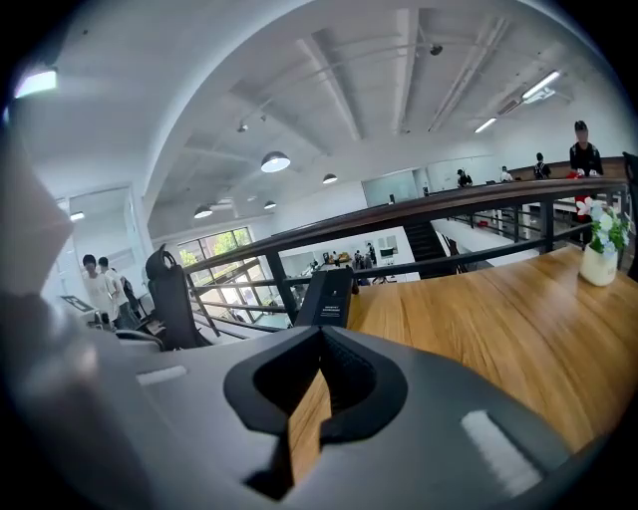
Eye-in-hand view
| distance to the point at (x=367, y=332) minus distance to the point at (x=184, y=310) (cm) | -33.0 |
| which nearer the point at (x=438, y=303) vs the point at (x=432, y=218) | point at (x=438, y=303) |
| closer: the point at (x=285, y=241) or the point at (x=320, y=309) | point at (x=320, y=309) |
